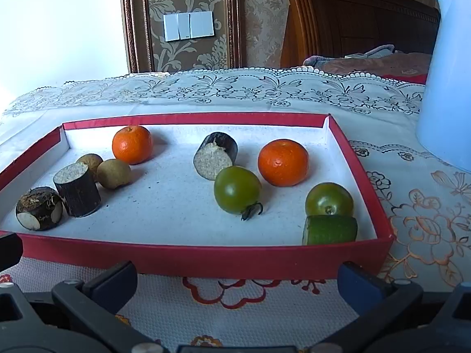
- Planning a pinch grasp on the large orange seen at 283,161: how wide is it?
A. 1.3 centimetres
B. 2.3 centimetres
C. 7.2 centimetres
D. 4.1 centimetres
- D. 4.1 centimetres
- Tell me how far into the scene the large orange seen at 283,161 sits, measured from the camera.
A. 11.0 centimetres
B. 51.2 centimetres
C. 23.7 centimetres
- C. 23.7 centimetres
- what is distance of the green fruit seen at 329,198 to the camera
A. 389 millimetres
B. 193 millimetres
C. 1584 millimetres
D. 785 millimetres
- B. 193 millimetres
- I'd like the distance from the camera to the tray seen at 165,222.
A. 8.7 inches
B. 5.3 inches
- A. 8.7 inches
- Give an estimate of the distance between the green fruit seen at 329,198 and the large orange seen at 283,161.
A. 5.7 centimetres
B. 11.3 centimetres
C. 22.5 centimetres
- A. 5.7 centimetres
